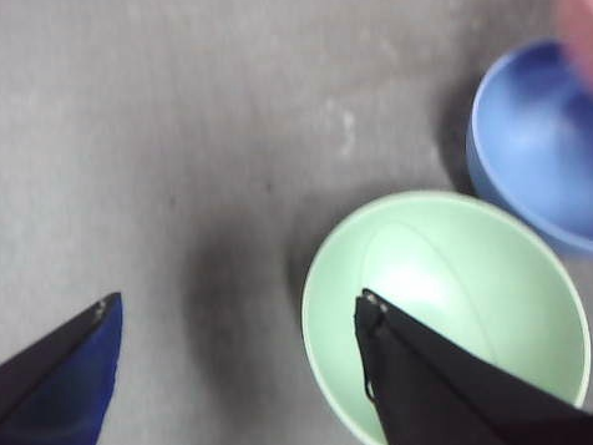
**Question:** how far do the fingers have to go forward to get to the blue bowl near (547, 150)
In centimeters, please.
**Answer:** 28.6 centimeters

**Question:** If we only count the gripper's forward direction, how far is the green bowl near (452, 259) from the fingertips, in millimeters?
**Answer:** 208 millimeters

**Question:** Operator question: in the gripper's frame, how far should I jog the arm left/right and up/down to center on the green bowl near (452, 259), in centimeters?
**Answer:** 13.5 centimeters right, 9.3 centimeters down

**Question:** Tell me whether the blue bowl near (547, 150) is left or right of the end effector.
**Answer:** right

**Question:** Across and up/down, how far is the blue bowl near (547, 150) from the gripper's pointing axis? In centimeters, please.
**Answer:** 22.4 centimeters right, 4.3 centimeters down

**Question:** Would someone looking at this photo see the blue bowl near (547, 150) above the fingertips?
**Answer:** yes

